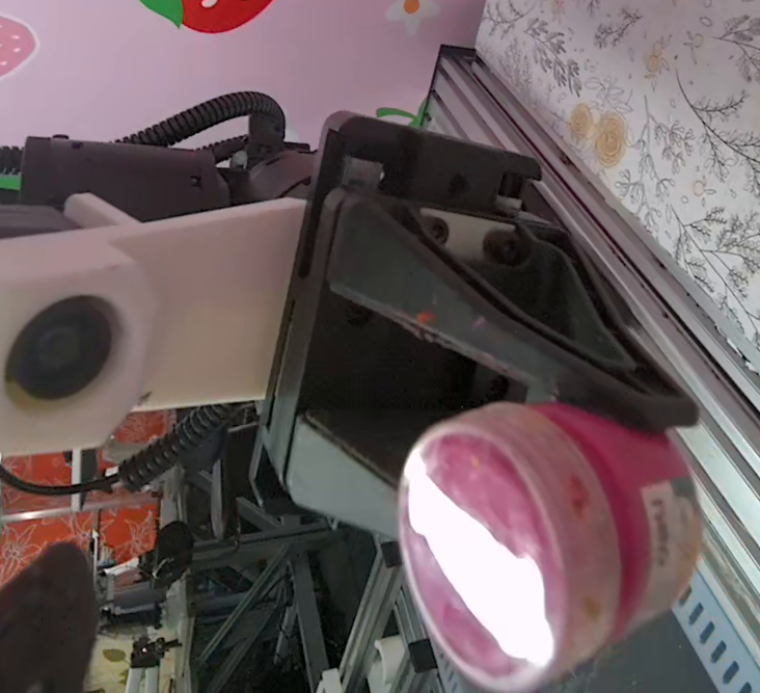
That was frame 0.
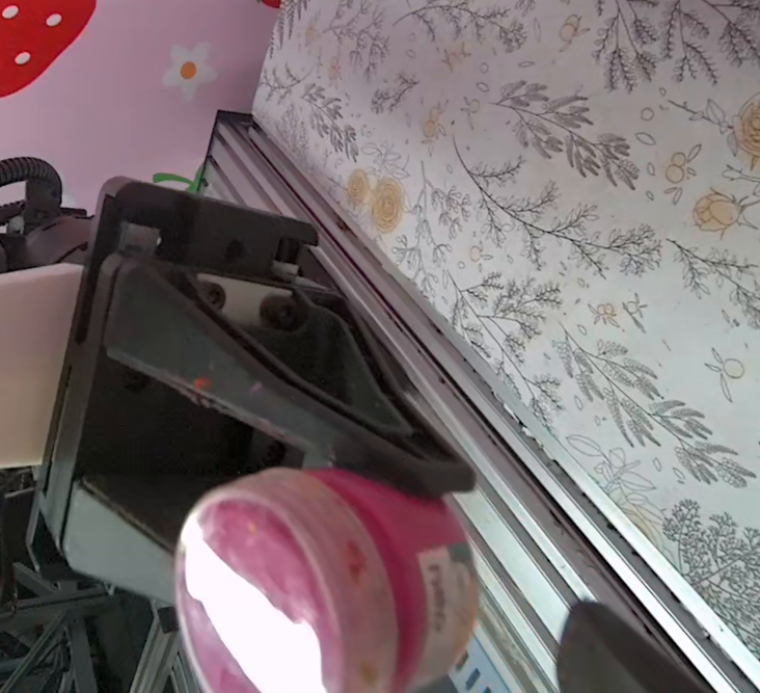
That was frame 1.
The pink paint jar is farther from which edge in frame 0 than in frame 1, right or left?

left

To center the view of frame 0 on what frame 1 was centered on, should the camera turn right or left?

right

